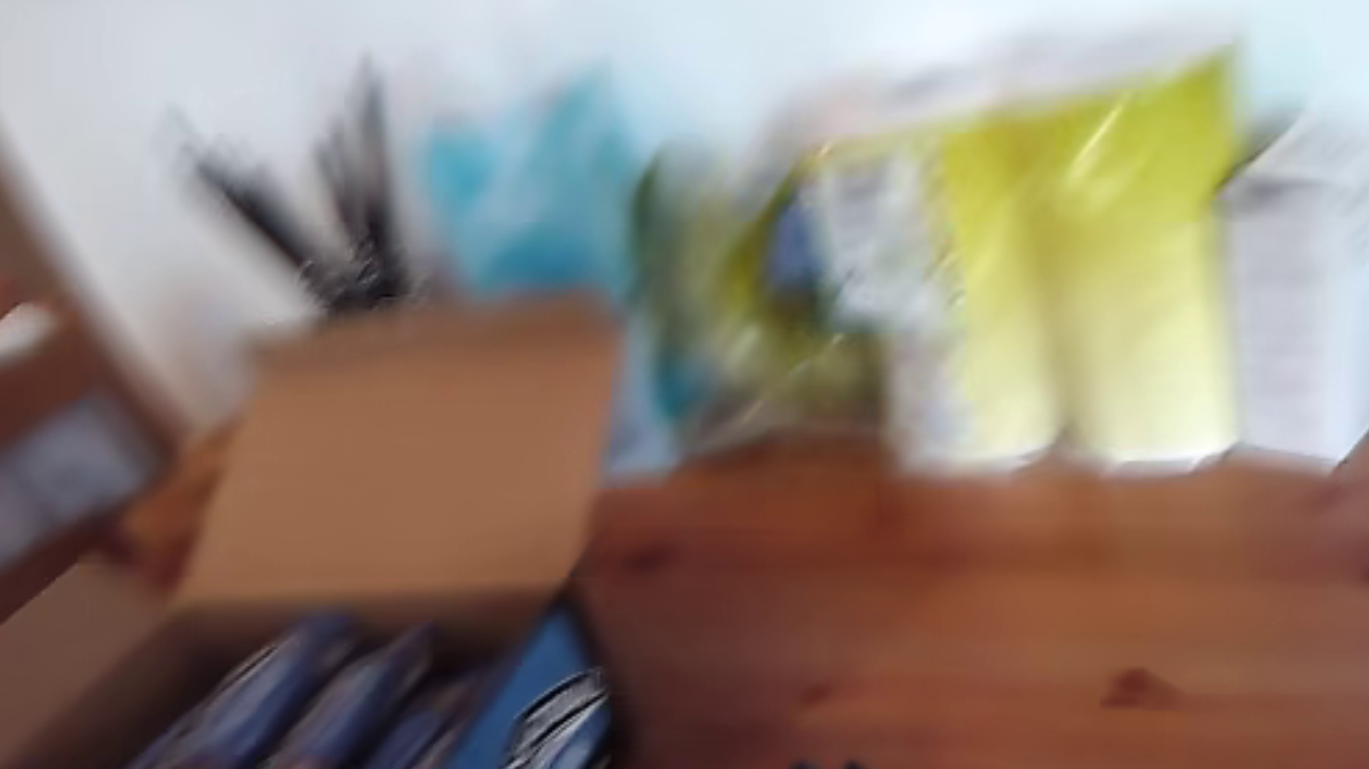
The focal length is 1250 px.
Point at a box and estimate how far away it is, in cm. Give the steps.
Location: (1323, 351)
Endpoints: (1299, 123), (1332, 466)
Size in pixels = √((1332 − 1299)² + (466 − 123)²) = 345 px
Real size ≈ 17.0 cm
Distance from the camera = focal length × real size / size in pixels = 1250 × 17.0 / 345 = 61.6 cm
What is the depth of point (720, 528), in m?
0.76
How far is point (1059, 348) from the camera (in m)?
0.68
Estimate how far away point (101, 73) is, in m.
0.91
